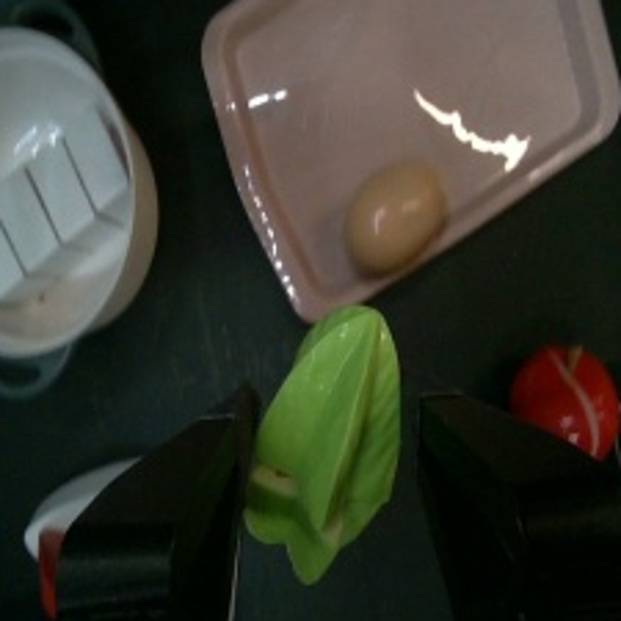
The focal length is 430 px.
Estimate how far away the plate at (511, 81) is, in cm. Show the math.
Actual span ≈ 25.0 cm
Opposite edges: (233, 173), (603, 20)
Span in the image = √((603 − 233)² + (173 − 20)²) = 400 px
Distance = focal length × actual span / span in the image = 430 × 25.0 / 400 = 26.9 cm
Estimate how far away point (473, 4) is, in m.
0.282
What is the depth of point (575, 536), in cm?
7.2
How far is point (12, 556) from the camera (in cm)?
29.4
